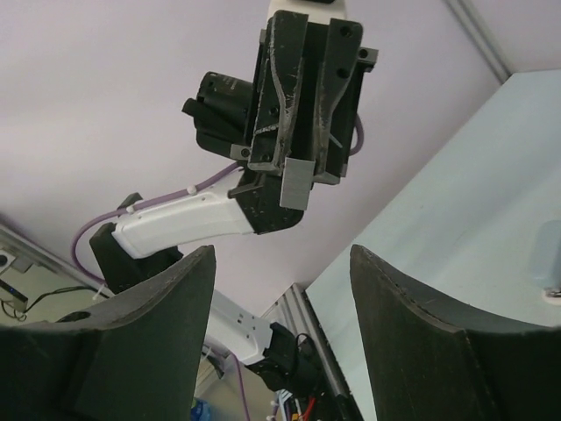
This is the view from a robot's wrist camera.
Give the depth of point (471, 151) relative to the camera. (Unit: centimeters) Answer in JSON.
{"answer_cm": 71.9}
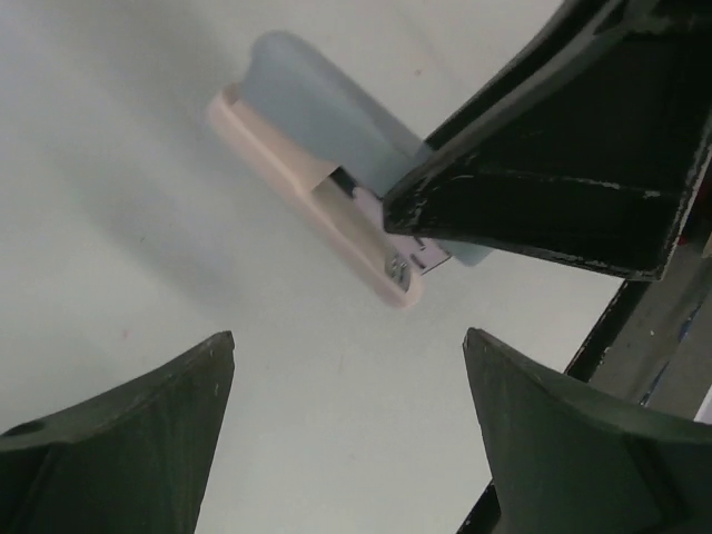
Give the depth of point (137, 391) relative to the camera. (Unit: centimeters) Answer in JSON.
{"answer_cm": 8.8}
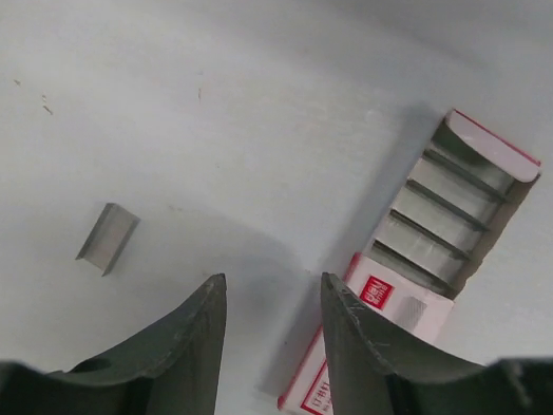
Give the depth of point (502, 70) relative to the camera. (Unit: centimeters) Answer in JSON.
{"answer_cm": 15.7}
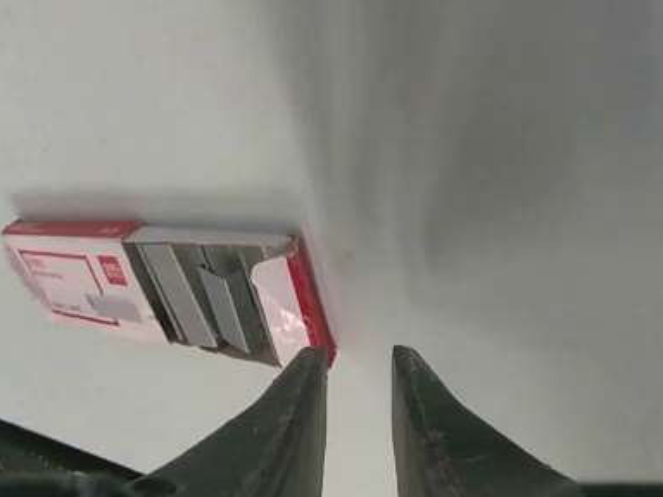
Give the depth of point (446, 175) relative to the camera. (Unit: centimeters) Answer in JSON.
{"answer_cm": 13.6}
